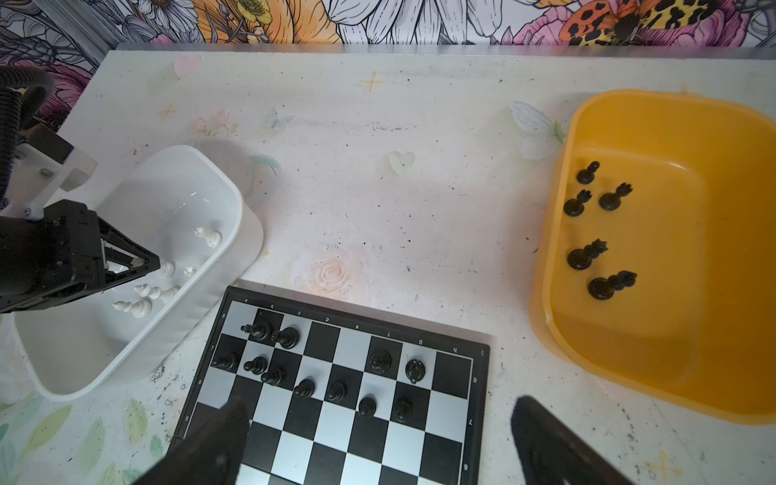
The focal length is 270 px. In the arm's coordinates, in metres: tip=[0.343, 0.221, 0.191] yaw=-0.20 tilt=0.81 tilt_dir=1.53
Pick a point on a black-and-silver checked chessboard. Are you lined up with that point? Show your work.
Black-and-silver checked chessboard: at (313, 441)
Where the gripper would land, going straight down: (407, 377)
Offset right in the image ≈ -0.086 m
Offset up in the image ≈ -0.050 m
Image right, in the arm's axes = (cos(yaw), sin(yaw)) = (cos(-0.20), sin(-0.20)) = (0.980, -0.199)
Image up, in the arm's axes = (-sin(yaw), cos(yaw)) = (0.199, 0.980)
Move = offset right × image right + offset up × image up = -0.086 × (0.980, -0.199) + (-0.050) × (0.199, 0.980) = (-0.094, -0.032) m
New position = tip + move = (0.343, 0.221) + (-0.094, -0.032) = (0.249, 0.189) m
Length of the move = √((-0.094)² + (-0.032)²) = 0.099 m
Lined up (within 0.02 m)? 0.099 ≥ 0.02, so no
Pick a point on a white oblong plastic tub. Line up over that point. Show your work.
White oblong plastic tub: at (85, 344)
Where the gripper would land, going straight down: (407, 377)
Offset right in the image ≈ -0.362 m
Offset up in the image ≈ 0.032 m
Image right, in the arm's axes = (cos(yaw), sin(yaw)) = (cos(-0.20), sin(-0.20)) = (0.980, -0.199)
Image up, in the arm's axes = (-sin(yaw), cos(yaw)) = (0.199, 0.980)
Move = offset right × image right + offset up × image up = -0.362 × (0.980, -0.199) + 0.032 × (0.199, 0.980) = (-0.348, 0.103) m
New position = tip + move = (0.343, 0.221) + (-0.348, 0.103) = (-0.005, 0.324) m
Length of the move = √((-0.348)² + 0.103²) = 0.363 m
Already lined up (within 0.02 m)? 0.363 ≥ 0.02, so no
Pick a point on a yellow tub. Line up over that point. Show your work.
Yellow tub: at (680, 337)
Where the gripper would land, going straight down: (407, 377)
Offset right in the image ≈ 0.243 m
Offset up in the image ≈ 0.031 m
Image right, in the arm's axes = (cos(yaw), sin(yaw)) = (cos(-0.20), sin(-0.20)) = (0.980, -0.199)
Image up, in the arm's axes = (-sin(yaw), cos(yaw)) = (0.199, 0.980)
Move = offset right × image right + offset up × image up = 0.243 × (0.980, -0.199) + 0.031 × (0.199, 0.980) = (0.244, -0.018) m
New position = tip + move = (0.343, 0.221) + (0.244, -0.018) = (0.587, 0.203) m
Length of the move = √(0.244² + (-0.018)²) = 0.245 m
Already lined up (within 0.02 m)? 0.245 ≥ 0.02, so no
